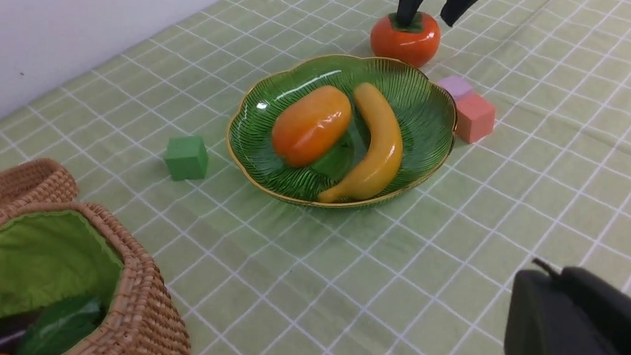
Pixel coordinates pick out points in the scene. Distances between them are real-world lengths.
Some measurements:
Input: how far the point at (420, 151) from the point at (217, 90)
Round it.
Output: 0.32 m
Input: Tell me the distance between the point at (375, 144) and the point at (109, 81). Round it.
Output: 0.44 m
Input: Guess how far the point at (517, 58) is from the lens. Round it.
Output: 0.76 m
Input: Guess how far the point at (533, 151) is from the lens. Round it.
Output: 0.63 m
Input: The point at (109, 81) or the point at (375, 144), which one's closer?
Output: the point at (375, 144)
Input: Along the camera's viewing axis, how much farther is the point at (217, 90) than the point at (420, 151)? Round it.
Output: 0.18 m
